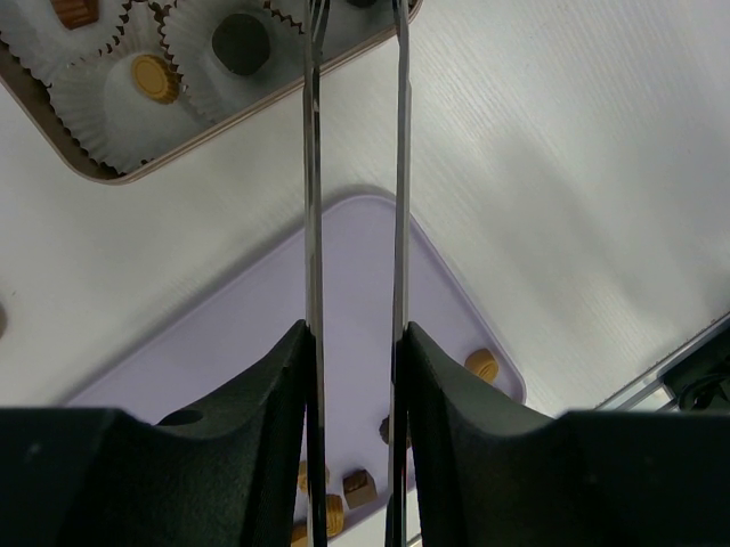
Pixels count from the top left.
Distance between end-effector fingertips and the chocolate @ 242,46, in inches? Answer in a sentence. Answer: It measures 6.8 in.
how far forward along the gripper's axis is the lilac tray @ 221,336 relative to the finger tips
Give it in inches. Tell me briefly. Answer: 3.1 in forward.
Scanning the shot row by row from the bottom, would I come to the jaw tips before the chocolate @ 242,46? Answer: Yes.
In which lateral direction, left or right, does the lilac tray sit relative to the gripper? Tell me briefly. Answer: Hmm, left.
